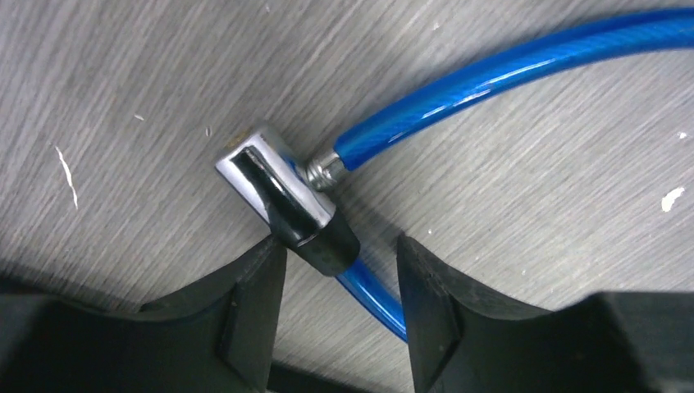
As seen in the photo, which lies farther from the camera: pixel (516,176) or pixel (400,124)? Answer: pixel (516,176)
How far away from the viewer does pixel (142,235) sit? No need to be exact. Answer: 6 in
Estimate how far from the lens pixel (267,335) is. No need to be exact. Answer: 4 in
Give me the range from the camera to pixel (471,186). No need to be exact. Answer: 6 in
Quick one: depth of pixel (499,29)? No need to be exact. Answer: 5 in
